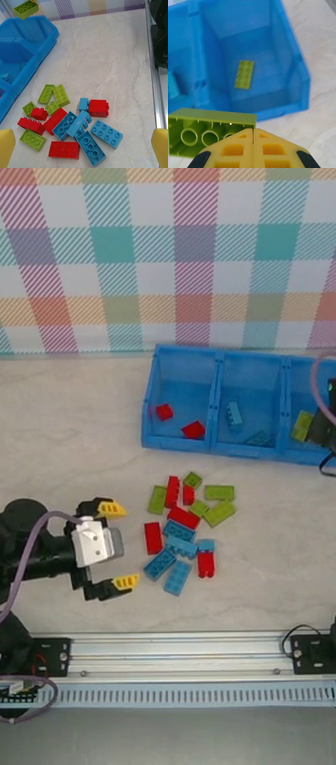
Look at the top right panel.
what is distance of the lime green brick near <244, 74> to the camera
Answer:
Approx. 30.2 cm.
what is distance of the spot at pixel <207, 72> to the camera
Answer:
Approx. 20.8 cm.
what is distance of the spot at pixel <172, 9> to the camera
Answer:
Approx. 25.3 cm.
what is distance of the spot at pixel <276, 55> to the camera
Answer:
Approx. 31.1 cm.
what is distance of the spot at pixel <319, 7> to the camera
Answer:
Approx. 34.9 cm.
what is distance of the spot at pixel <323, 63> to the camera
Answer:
Approx. 30.1 cm.
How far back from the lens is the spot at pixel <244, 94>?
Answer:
Approx. 29.9 cm.
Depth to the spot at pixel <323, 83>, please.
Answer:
Approx. 28.8 cm.
